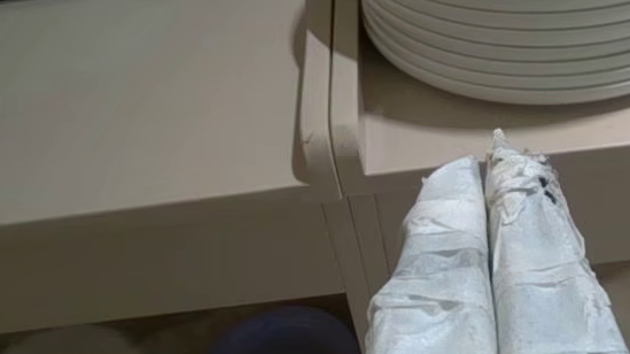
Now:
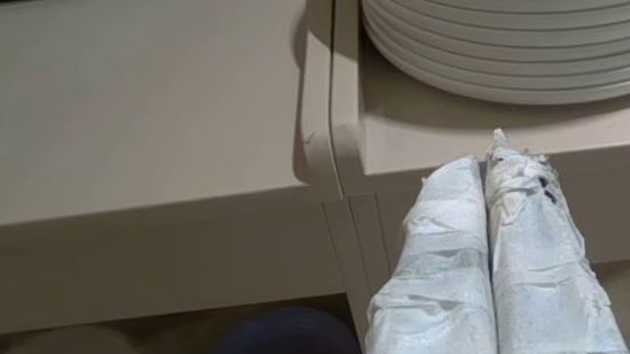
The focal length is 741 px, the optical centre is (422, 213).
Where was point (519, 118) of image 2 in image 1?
[519, 118]
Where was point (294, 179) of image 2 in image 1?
[293, 180]
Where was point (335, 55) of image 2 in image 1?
[335, 55]
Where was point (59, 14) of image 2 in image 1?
[57, 13]
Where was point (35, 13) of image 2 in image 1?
[33, 11]
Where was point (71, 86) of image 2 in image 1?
[70, 85]
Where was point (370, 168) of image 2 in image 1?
[369, 168]
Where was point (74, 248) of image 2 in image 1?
[72, 248]
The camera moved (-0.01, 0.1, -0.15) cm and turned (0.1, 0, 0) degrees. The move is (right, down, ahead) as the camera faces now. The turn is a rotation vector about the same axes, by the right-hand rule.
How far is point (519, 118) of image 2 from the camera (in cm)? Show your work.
In image 1: (519, 118)
Lens distortion: small
Without the rotation = (519, 118) rotated by (-0.1, 0, 0) degrees = (519, 119)
Disparity in y = 119 - 118 = 1 px, too small to triangulate
Depth: about 40.6 cm
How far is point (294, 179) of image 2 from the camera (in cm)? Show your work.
In image 1: (293, 180)
Lens distortion: small
Without the rotation = (293, 180) rotated by (-0.1, 0, 0) degrees = (293, 181)
Disparity in y = 181 - 179 = 2 px, too small to triangulate
Depth: about 38.9 cm
